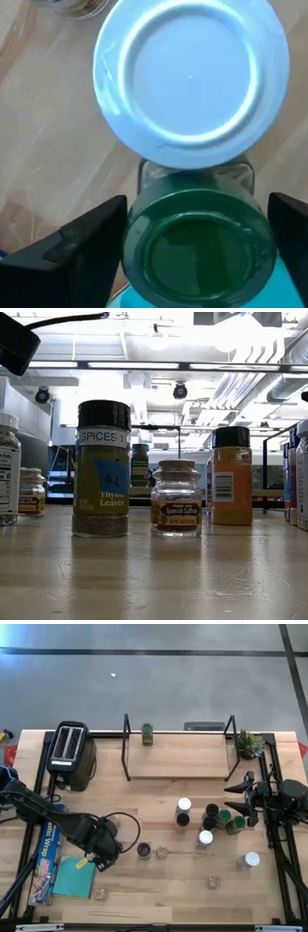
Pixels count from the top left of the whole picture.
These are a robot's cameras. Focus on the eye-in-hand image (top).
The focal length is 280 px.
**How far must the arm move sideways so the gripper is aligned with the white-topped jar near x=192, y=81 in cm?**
0.5 cm to the left or so.

